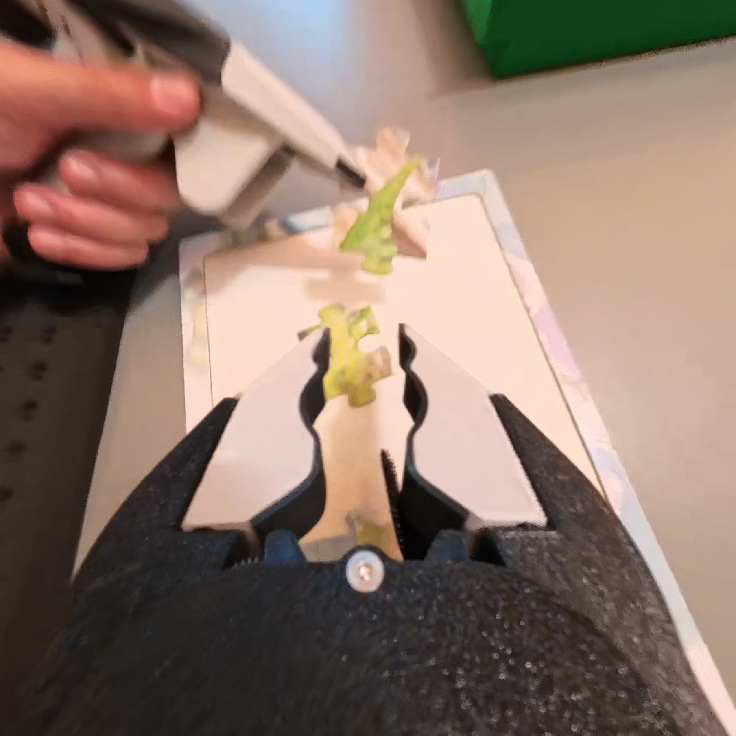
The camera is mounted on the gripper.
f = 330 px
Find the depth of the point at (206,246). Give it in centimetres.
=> 22.1 centimetres
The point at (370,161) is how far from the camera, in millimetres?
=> 151 millimetres
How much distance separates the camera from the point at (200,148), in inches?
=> 5.4 inches
